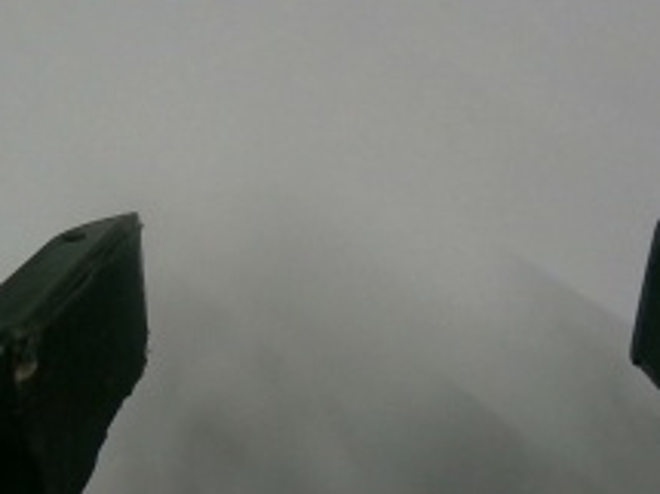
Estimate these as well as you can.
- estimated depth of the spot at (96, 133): 16.5 cm
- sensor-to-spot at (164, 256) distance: 14.6 cm
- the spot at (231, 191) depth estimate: 15.8 cm
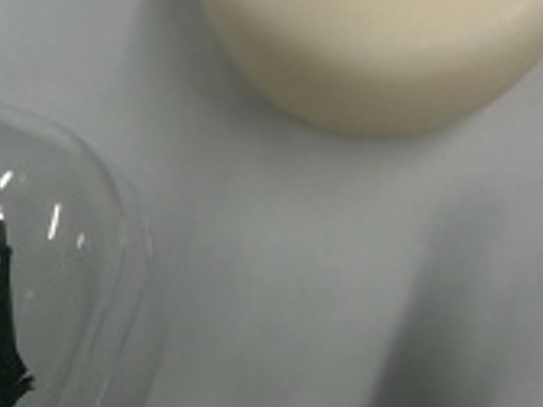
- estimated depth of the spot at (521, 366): 13.1 cm
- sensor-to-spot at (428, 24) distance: 10.1 cm
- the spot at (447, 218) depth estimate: 13.5 cm
